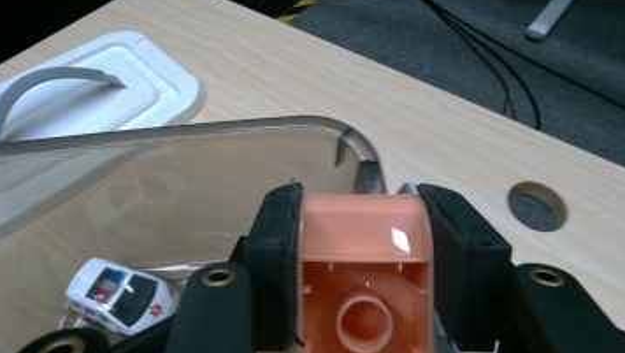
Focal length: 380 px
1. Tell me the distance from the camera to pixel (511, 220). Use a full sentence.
Pixel (511, 220) has a depth from the camera of 30.6 centimetres.
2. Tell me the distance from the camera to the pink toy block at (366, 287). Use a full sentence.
The pink toy block at (366, 287) has a depth from the camera of 8.8 centimetres.
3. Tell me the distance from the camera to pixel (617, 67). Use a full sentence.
Pixel (617, 67) has a depth from the camera of 134.5 centimetres.
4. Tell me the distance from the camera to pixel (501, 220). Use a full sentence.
Pixel (501, 220) has a depth from the camera of 30.6 centimetres.
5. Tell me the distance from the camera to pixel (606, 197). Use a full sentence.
Pixel (606, 197) has a depth from the camera of 31.5 centimetres.
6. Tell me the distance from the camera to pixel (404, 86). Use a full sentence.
Pixel (404, 86) has a depth from the camera of 40.1 centimetres.
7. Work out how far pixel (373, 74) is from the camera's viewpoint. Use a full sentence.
The distance from the camera to pixel (373, 74) is 41.3 centimetres.
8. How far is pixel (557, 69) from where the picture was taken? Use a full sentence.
The estimated depth of pixel (557, 69) from the camera is 134.9 centimetres.
